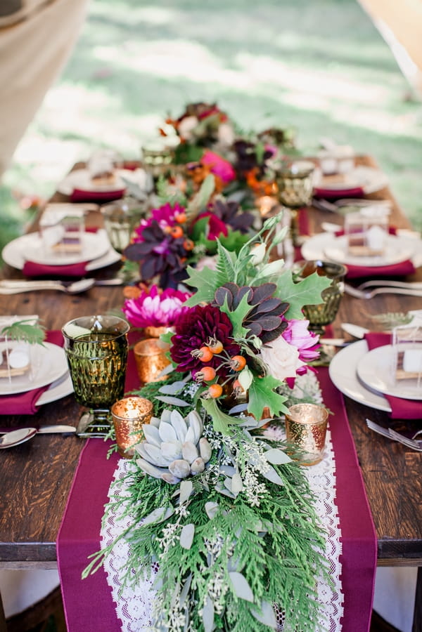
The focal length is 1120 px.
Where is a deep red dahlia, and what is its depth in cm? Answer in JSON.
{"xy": [199, 336], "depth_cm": 139.1}
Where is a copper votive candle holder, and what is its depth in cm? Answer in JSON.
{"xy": [307, 431], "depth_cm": 145.3}
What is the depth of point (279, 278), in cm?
144.0
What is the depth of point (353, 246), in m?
2.120
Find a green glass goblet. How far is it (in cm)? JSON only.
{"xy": [97, 366], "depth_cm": 151.0}
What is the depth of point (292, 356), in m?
1.406
